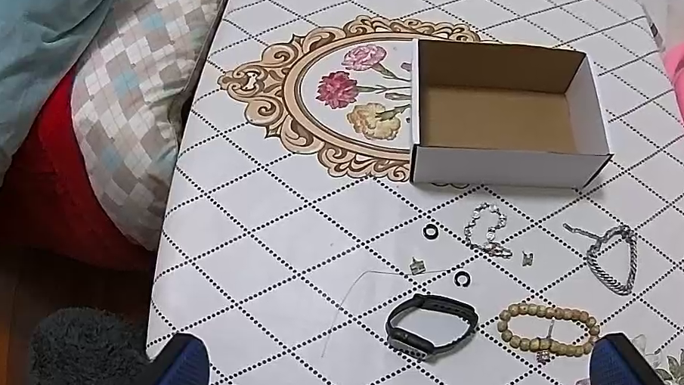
Operator: From this vantage point, how far off is the black wristwatch at x=402, y=340 in cm?
Robot: 37.7
Operator: teleop here, will the black wristwatch at x=402, y=340 fit between the pads at 20 cm open? Return a boolean.
Robot: true
Operator: What is the Euclidean distance between the black wristwatch at x=402, y=340 and the white diamond-patterned cloth at x=293, y=234 in cm?
Robot: 13.6
